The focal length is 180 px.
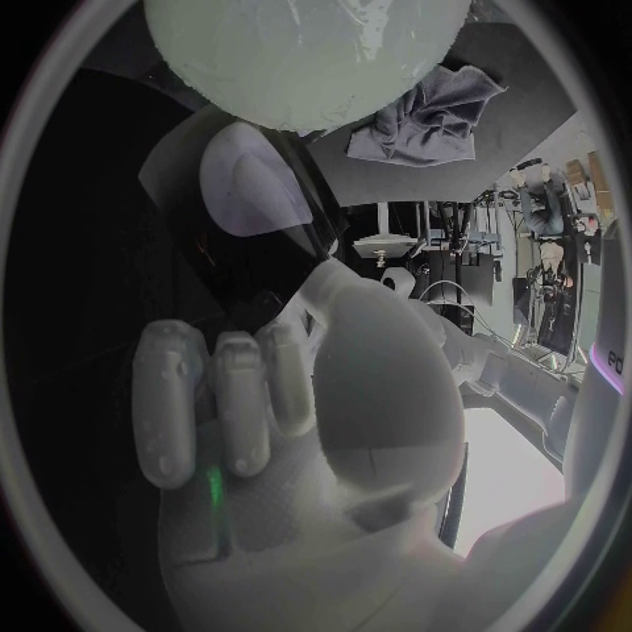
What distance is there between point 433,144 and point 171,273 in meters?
0.71

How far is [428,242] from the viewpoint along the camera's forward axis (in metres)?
1.10

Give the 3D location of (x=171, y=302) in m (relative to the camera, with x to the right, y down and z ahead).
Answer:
(-0.428, -0.034, 0.446)

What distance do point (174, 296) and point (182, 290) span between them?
34mm

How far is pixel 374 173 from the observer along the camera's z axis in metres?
0.39

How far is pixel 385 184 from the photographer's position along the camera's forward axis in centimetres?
43.5

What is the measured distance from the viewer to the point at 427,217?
3.524 feet

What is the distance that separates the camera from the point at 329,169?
0.38m

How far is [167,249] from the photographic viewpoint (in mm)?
414

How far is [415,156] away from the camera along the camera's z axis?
11.17 inches

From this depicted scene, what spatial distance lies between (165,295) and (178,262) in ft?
0.31

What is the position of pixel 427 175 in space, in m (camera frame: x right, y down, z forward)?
(0.310, -0.300, 0.357)

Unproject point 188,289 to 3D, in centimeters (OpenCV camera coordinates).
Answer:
(-40.5, -7.2, 50.4)

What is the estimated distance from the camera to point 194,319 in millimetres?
529

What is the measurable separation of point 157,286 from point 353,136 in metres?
0.57

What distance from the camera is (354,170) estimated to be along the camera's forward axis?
0.38 m
